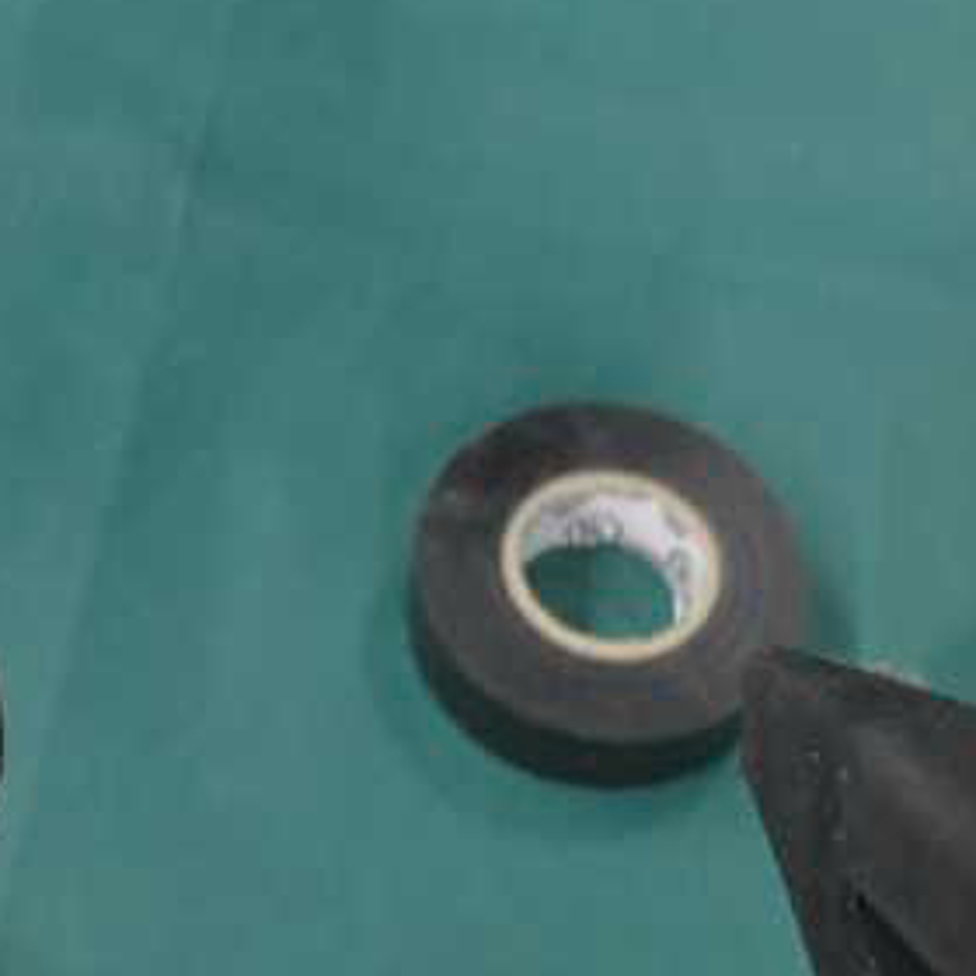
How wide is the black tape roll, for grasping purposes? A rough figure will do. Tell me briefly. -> My estimate is 6 centimeters.
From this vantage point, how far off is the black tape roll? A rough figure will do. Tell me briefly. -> I'd estimate 36 centimeters.
